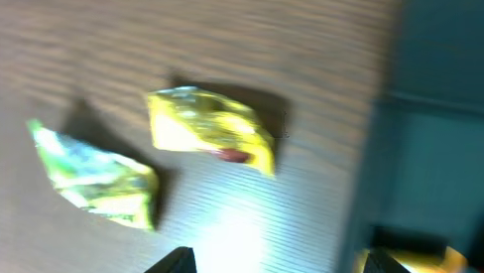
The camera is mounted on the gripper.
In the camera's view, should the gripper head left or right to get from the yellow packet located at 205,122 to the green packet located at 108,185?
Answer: left
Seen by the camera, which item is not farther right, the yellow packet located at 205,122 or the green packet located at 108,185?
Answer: the green packet
